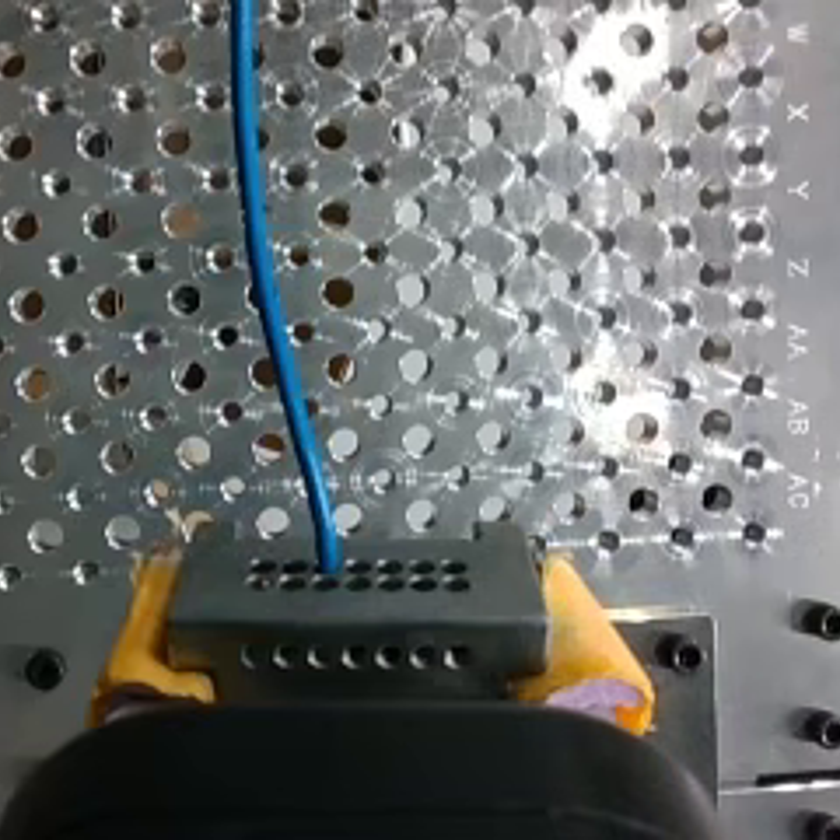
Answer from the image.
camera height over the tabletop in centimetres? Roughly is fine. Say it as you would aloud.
Twenty-eight centimetres
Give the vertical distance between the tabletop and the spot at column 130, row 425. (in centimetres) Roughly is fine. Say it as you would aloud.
Zero centimetres
